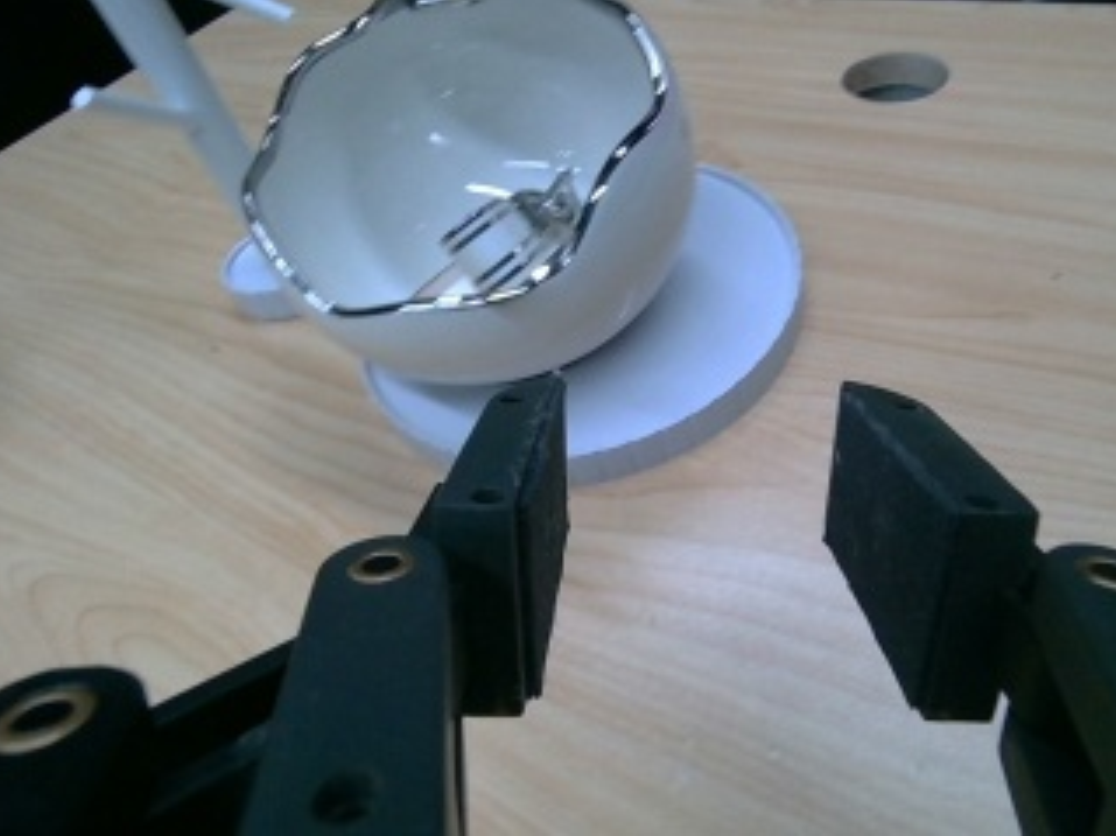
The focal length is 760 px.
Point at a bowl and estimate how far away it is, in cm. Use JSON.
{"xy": [467, 180], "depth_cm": 28.4}
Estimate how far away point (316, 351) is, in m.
0.31
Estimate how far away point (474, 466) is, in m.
0.08
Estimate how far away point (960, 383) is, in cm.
24.3
